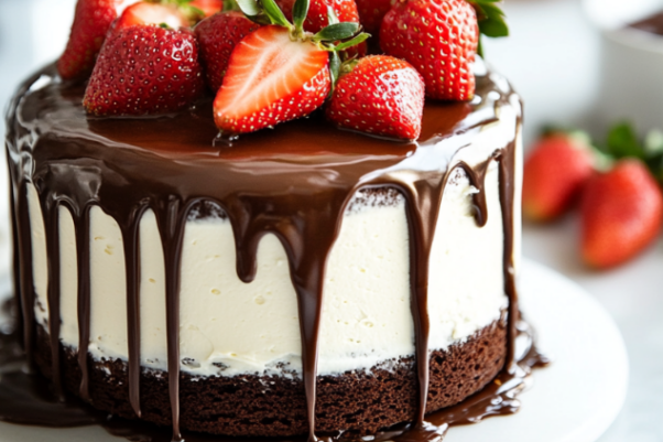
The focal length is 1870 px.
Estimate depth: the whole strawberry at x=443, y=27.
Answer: I'd estimate 0.604 m.
